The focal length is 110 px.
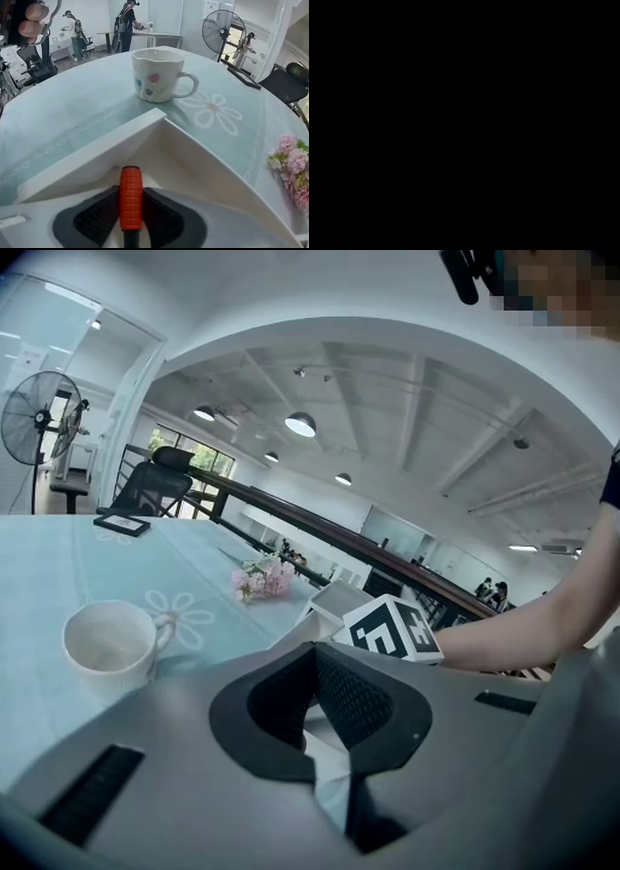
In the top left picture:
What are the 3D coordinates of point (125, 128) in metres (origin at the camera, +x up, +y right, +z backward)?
(-0.004, -0.030, -0.108)

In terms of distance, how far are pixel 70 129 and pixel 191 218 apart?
0.698 ft

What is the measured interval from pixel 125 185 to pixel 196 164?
82mm

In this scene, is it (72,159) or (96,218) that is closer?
(96,218)

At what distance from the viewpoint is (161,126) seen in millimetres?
132

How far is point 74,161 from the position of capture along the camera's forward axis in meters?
0.075

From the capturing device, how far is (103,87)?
26.8 centimetres

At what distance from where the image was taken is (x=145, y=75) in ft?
0.624

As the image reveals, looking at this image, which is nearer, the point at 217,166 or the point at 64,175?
the point at 64,175

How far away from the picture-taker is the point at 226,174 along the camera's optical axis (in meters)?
0.096

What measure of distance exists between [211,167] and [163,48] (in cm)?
81.2

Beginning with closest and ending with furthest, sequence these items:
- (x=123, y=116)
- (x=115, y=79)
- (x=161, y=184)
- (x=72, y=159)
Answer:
1. (x=72, y=159)
2. (x=161, y=184)
3. (x=123, y=116)
4. (x=115, y=79)

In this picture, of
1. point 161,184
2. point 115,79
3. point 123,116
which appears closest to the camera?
point 161,184

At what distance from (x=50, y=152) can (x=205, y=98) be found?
0.358 m

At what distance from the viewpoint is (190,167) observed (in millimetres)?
129

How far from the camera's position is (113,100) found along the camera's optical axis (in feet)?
0.754

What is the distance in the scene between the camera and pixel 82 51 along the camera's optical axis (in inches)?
115.78

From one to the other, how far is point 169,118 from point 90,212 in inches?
7.41

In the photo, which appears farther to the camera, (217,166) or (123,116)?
(123,116)

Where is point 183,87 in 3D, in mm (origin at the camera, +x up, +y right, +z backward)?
(99, 82, -298)

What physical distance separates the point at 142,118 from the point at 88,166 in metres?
0.075

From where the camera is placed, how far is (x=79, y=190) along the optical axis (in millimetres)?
91

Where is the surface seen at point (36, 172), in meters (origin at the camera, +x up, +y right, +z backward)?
(-0.074, -0.179, -0.096)
